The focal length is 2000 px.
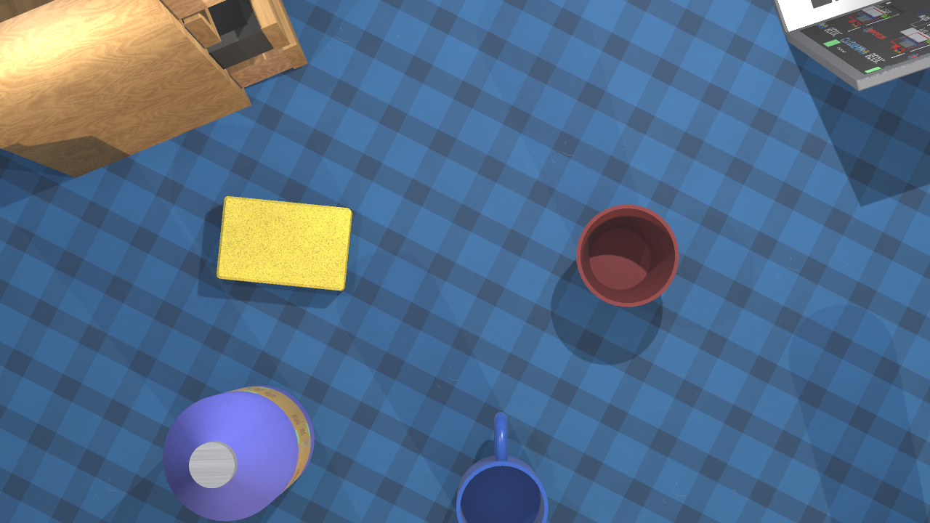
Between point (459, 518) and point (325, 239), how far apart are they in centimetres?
24.8

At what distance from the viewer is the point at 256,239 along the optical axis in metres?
1.598

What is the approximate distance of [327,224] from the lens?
1599 millimetres

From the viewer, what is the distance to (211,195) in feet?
5.347

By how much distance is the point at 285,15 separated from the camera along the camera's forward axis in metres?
1.528

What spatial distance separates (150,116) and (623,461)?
18.59 inches

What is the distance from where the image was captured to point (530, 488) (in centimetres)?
161.8

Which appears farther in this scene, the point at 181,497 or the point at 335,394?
the point at 335,394

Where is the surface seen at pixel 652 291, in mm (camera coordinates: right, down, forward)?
(147, 24, 1562)

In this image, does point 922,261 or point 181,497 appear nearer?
point 181,497

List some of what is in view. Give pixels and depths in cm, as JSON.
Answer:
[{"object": "cup", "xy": [627, 256], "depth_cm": 162.4}, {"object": "sponge", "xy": [284, 243], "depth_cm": 159.8}]

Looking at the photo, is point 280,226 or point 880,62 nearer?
point 880,62

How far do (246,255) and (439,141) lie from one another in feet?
0.599

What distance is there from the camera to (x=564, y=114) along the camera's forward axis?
1.632 m

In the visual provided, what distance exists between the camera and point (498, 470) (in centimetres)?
161.8

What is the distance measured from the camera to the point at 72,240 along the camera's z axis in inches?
64.11

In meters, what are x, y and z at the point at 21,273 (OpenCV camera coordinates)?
(-0.361, 0.010, 1.628)

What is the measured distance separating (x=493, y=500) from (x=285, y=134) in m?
0.342
